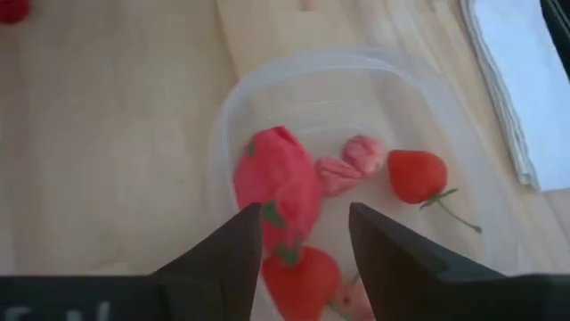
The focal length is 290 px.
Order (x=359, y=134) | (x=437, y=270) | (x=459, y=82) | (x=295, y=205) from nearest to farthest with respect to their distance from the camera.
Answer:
(x=437, y=270)
(x=295, y=205)
(x=359, y=134)
(x=459, y=82)

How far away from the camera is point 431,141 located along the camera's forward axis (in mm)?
243

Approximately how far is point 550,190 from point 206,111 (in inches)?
12.05

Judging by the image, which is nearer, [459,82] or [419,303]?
[419,303]

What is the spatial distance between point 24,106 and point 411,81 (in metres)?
0.240

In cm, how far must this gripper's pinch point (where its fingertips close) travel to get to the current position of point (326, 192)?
6.8

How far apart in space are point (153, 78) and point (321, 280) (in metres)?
0.159

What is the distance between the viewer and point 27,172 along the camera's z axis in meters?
0.151

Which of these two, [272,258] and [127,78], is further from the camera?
[127,78]

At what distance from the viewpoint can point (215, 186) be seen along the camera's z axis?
17.8 centimetres

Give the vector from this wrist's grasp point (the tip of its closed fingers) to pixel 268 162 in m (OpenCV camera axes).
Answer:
(-0.017, -0.018, 0.034)

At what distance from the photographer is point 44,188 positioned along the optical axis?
0.151 m

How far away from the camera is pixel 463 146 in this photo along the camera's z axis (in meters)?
0.254

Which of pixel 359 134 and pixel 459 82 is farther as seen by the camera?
pixel 459 82

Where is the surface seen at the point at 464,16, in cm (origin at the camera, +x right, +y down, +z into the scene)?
(19.7, -15.7, 30.8)

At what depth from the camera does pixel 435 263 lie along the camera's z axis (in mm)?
62

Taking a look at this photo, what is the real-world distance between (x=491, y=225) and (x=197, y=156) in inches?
9.46

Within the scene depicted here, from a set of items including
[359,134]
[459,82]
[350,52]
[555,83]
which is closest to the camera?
[359,134]

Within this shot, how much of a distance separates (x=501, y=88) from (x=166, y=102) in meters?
0.305

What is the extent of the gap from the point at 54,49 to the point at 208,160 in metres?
0.114

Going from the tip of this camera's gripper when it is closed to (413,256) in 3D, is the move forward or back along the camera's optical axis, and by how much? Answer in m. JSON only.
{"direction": "back", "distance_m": 0.044}

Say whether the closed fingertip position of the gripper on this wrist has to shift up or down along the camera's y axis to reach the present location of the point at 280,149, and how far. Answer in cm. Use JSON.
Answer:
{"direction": "up", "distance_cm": 2.5}

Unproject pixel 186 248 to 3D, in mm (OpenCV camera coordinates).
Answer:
(-54, 49, 163)

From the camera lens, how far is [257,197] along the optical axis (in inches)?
5.23

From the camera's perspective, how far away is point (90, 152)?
16.2cm

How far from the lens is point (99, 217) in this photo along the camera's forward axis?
0.506 feet

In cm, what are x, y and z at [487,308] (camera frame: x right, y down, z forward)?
(3.2, 2.3, 4.5)
